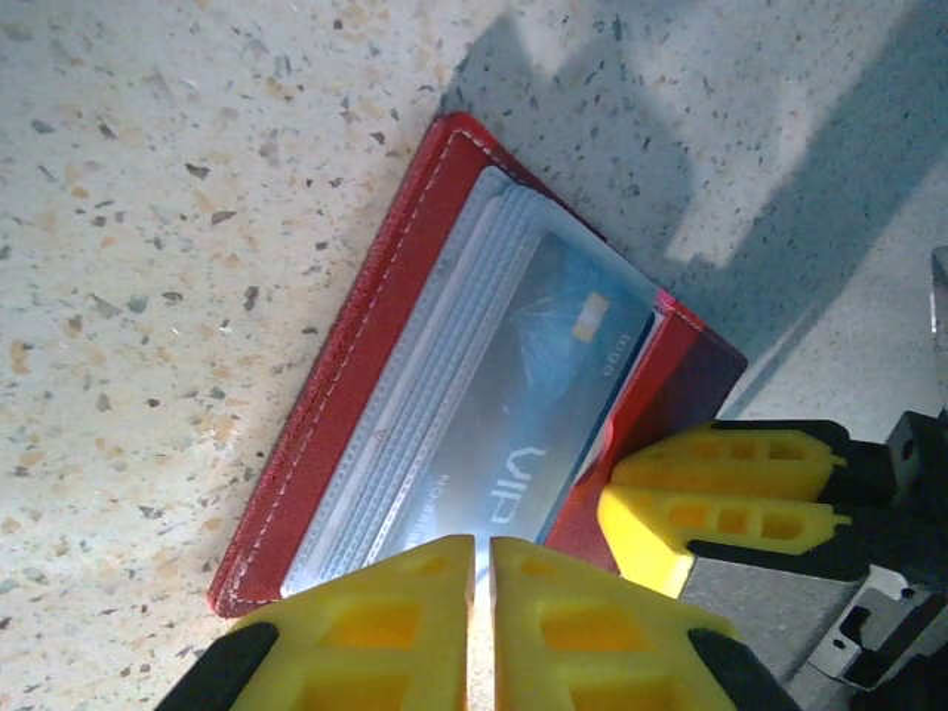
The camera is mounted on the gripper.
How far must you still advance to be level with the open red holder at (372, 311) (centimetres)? Approximately 3.2 centimetres.
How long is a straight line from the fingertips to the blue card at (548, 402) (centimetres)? 5.1 centimetres from the fingertips.
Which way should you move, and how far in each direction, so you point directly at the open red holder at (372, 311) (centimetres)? Move 2.1 centimetres left and 3.1 centimetres up.
